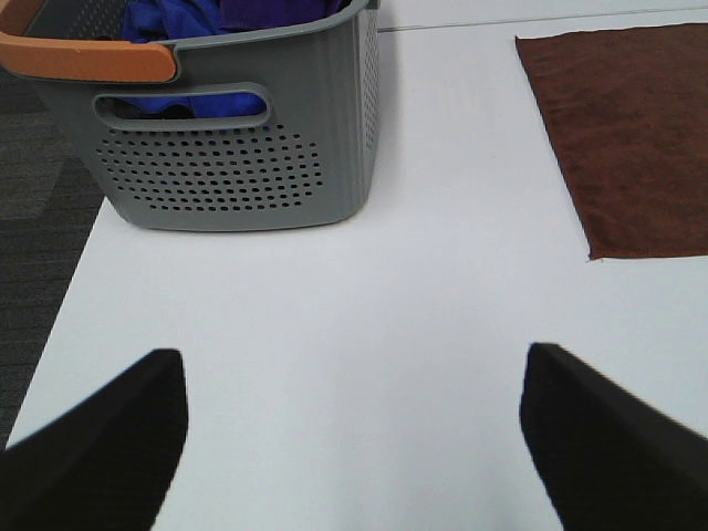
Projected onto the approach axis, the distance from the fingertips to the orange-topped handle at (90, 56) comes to 25.4cm.
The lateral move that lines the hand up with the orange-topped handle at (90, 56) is 15.5cm left.
